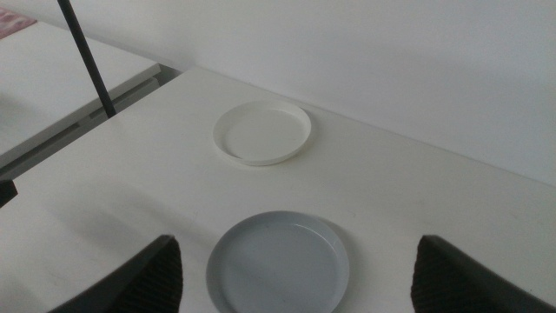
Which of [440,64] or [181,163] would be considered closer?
[440,64]

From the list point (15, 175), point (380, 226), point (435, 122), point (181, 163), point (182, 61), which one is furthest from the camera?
point (182, 61)

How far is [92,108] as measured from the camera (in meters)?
0.898

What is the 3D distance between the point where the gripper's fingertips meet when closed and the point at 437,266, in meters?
0.039

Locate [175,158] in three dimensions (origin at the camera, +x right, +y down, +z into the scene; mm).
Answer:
(-175, 1, 708)

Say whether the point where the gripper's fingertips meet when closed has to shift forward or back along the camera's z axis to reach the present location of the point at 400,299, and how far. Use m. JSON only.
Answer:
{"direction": "forward", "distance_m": 0.361}

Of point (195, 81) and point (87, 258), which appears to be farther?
point (195, 81)

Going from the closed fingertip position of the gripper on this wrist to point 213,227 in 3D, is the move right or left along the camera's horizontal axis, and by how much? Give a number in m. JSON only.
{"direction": "left", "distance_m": 0.095}

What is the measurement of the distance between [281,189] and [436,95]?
0.288 metres

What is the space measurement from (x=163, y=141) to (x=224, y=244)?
0.965ft

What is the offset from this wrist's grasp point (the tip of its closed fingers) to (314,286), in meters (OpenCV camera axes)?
(0.045, 0.129, 0.375)

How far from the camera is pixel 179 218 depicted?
60.3 centimetres

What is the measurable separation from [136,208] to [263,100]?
323 millimetres

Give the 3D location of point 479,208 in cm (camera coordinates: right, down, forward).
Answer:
(29.9, 7.2, 57.1)

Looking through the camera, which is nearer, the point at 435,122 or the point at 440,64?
the point at 440,64

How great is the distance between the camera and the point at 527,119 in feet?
1.838

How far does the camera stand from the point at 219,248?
0.532 metres

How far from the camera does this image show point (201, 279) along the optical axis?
0.521 m

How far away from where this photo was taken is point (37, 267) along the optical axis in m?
0.557

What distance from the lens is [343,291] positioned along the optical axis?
0.478 metres

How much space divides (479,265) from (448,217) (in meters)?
0.512

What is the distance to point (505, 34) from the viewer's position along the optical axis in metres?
0.510

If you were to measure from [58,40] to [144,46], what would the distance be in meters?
0.314

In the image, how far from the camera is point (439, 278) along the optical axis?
0.335 feet

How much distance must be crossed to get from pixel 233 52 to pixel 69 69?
45.9 cm

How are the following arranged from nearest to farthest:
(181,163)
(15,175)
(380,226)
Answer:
1. (380,226)
2. (181,163)
3. (15,175)

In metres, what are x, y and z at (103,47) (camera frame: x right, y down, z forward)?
(-0.469, -0.309, 1.098)
